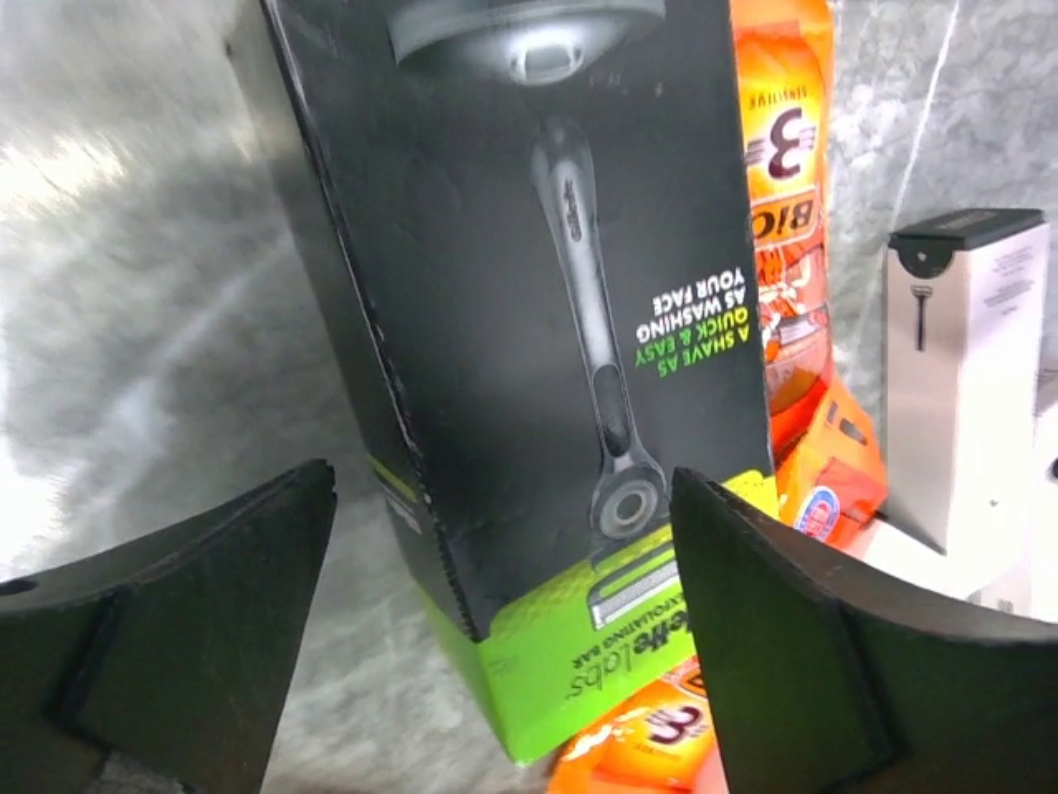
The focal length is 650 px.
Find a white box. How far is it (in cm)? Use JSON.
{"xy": [967, 268], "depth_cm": 24.2}
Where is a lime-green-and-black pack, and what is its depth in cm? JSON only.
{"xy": [513, 177], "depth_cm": 12.7}
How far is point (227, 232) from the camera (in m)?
0.154
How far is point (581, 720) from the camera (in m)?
0.173
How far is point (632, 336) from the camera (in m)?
0.150
